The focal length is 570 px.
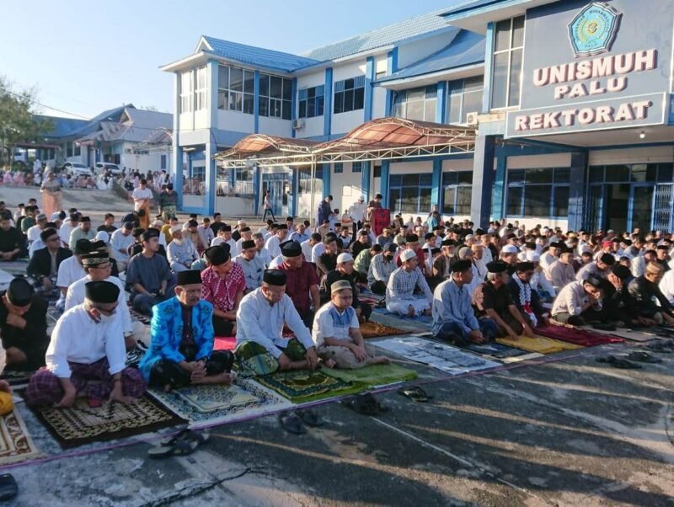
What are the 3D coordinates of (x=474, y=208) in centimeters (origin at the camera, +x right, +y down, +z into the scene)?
(389, -127, 1622)

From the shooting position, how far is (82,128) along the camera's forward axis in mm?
45375

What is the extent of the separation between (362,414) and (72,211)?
31.2 ft

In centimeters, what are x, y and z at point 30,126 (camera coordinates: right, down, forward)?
(-1998, -827, 3744)

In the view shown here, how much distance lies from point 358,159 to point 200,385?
15.8 meters

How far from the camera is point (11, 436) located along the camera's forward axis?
3.75m

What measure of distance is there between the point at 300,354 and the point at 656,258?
7.03 m

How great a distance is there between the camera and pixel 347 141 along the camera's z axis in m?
19.0

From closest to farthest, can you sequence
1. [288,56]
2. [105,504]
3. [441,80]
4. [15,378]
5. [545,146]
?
[105,504], [15,378], [545,146], [441,80], [288,56]

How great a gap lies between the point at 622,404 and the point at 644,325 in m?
3.77

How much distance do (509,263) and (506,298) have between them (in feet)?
3.25

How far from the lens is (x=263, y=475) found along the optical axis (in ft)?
11.3

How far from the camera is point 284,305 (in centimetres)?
556

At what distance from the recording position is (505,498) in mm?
3338

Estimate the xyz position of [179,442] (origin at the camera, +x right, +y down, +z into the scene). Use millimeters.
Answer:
(-1011, 1217, 3693)

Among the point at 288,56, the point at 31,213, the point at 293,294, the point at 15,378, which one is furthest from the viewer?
the point at 288,56

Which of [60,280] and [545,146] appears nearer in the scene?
[60,280]

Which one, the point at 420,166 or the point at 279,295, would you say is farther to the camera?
the point at 420,166

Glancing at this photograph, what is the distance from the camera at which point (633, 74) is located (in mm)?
12977

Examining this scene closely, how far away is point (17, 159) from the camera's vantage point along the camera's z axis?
134 feet

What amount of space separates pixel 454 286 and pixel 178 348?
3.40 m

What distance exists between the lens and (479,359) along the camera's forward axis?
20.3ft

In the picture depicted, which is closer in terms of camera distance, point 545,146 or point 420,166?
point 545,146
